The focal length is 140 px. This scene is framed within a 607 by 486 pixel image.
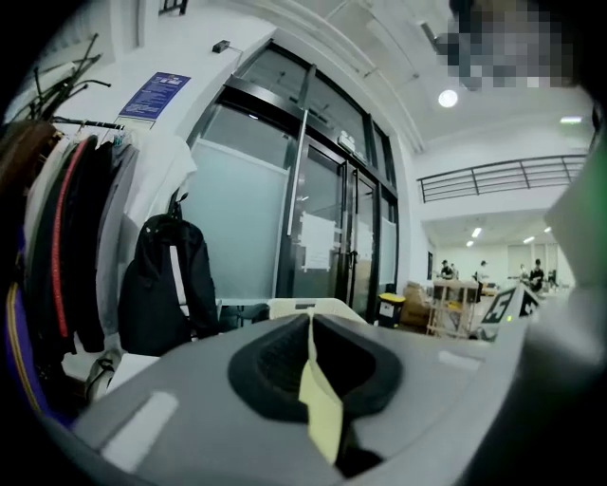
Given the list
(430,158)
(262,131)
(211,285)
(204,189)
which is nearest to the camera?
(211,285)

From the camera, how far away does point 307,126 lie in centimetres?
141.5

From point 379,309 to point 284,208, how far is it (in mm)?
2254

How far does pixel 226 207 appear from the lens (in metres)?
1.00

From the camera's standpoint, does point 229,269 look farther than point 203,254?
Yes

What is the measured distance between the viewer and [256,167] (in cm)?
116.3

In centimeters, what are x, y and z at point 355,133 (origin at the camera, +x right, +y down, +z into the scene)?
(93.4, -215.5, 236.4)

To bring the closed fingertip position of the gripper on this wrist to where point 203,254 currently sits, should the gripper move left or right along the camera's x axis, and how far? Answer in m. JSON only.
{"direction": "left", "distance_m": 0.409}

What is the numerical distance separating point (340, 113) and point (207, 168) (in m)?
2.65

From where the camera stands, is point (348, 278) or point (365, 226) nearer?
point (348, 278)

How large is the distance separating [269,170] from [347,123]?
2.19 meters

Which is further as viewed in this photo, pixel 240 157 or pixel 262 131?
pixel 262 131

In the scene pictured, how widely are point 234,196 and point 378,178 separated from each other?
7.900 feet

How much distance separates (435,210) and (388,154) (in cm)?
195.7

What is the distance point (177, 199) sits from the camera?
0.47m

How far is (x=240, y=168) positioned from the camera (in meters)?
1.07

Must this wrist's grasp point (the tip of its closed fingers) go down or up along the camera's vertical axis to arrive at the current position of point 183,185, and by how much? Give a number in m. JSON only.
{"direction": "up", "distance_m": 0.299}

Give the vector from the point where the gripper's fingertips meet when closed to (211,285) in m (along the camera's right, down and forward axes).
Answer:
(-0.375, 0.113, 0.365)

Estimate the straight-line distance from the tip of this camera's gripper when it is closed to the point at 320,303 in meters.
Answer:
0.38

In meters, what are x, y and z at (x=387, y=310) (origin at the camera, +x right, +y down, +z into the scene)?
(1.319, 1.149, 2.067)

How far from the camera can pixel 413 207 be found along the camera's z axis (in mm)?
2876

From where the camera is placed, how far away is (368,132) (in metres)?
2.58

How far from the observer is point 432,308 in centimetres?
140.6

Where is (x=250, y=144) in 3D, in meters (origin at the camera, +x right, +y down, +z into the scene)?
(-0.544, -0.926, 1.156)

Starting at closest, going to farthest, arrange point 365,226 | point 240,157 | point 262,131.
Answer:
1. point 240,157
2. point 262,131
3. point 365,226

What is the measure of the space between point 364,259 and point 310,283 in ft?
3.35

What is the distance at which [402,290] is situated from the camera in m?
2.52
